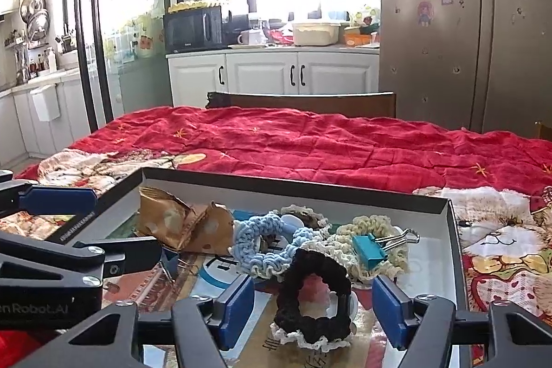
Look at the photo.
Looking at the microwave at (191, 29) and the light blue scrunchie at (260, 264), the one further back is the microwave.
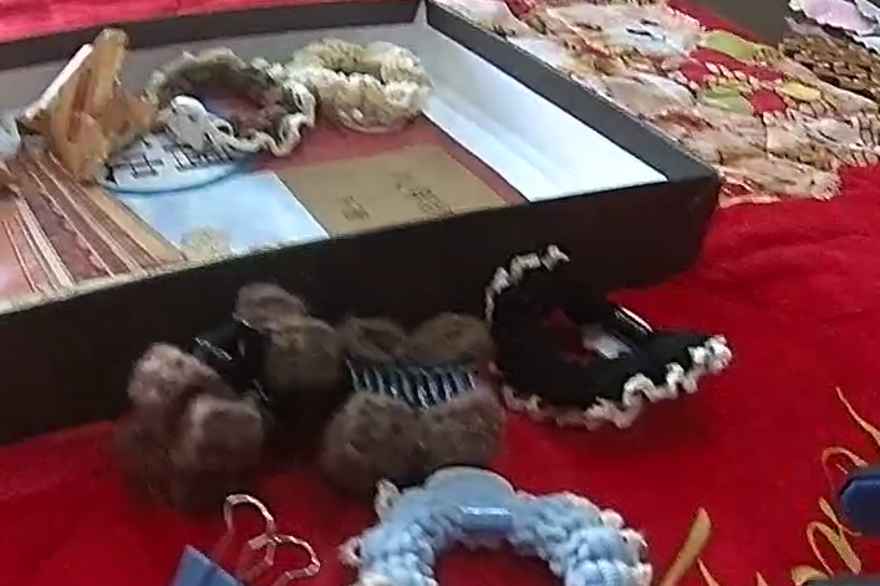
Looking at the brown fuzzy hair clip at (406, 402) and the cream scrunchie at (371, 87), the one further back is the cream scrunchie.
